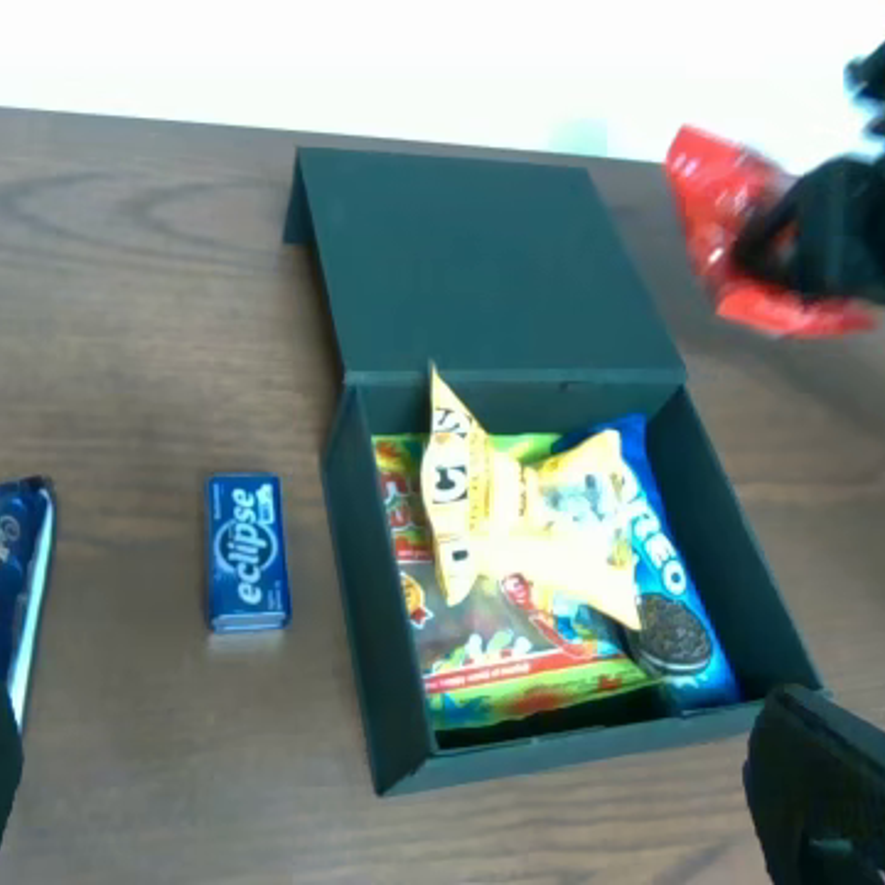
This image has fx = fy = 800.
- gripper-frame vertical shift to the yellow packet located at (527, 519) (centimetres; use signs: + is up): -13.9
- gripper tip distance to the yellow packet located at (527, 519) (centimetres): 31.6
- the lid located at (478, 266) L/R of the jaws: right
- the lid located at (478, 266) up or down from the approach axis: down
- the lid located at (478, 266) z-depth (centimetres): 45.9
